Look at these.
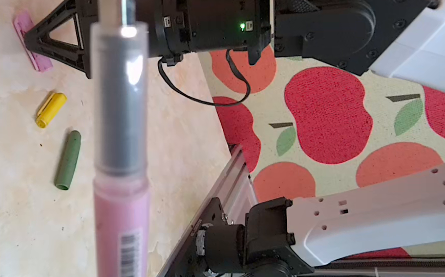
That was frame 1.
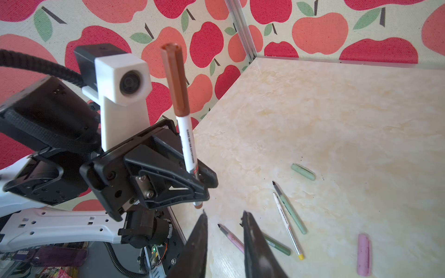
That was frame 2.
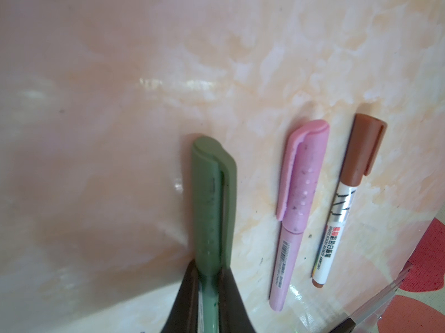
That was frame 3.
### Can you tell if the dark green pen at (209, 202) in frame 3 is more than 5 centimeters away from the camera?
yes

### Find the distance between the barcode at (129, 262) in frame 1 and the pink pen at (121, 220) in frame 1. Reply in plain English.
Somewhere around 1.0 centimeters.

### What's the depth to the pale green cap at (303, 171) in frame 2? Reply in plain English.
The camera is 38.0 centimeters from the pale green cap at (303, 171) in frame 2.

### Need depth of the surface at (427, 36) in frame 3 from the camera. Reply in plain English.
The surface at (427, 36) in frame 3 sits about 12.1 centimeters away.

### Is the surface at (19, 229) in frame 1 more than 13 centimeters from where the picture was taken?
yes

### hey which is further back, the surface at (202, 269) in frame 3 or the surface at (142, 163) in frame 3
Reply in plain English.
Probably the surface at (202, 269) in frame 3.

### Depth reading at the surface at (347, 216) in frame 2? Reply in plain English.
The camera is 30.6 centimeters from the surface at (347, 216) in frame 2.

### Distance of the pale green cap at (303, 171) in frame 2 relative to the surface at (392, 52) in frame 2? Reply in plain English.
Somewhere around 41.6 centimeters.

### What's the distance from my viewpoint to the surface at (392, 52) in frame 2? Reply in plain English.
It's 43.6 centimeters away.

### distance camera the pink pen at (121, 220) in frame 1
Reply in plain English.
About 6.5 centimeters from the camera.

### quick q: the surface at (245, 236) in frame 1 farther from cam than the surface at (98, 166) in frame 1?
yes

